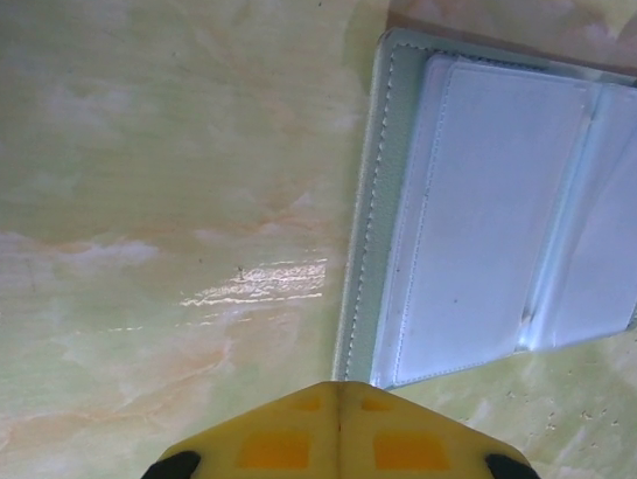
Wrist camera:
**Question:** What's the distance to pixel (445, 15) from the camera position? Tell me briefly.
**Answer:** 114 mm from the camera.

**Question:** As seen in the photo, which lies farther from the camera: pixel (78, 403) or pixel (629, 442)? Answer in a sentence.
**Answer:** Pixel (629, 442) is the farther one.

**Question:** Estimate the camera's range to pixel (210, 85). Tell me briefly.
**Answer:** Estimated at 97 mm.

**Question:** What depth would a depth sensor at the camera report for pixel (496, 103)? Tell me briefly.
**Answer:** 118 mm, roughly.

